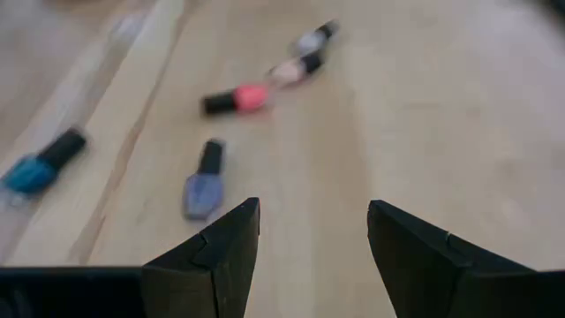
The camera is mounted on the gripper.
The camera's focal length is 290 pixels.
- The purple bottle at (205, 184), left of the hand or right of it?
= left
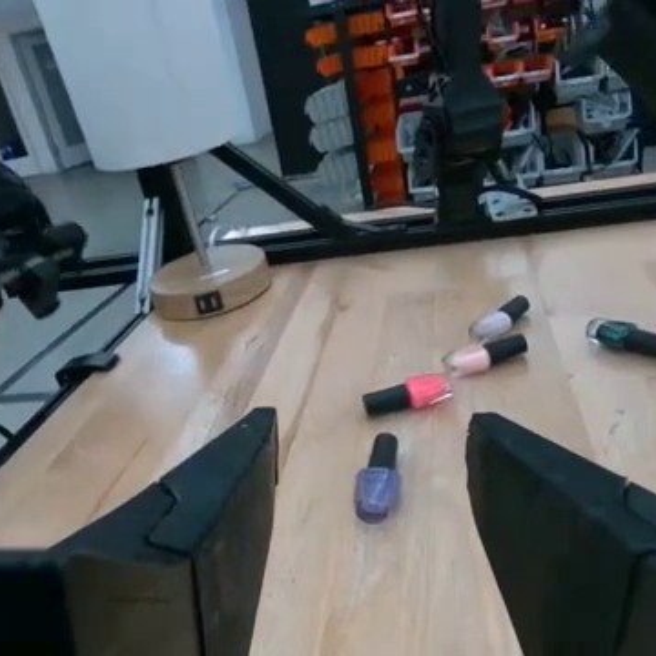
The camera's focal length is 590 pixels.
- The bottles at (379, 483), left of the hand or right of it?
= right
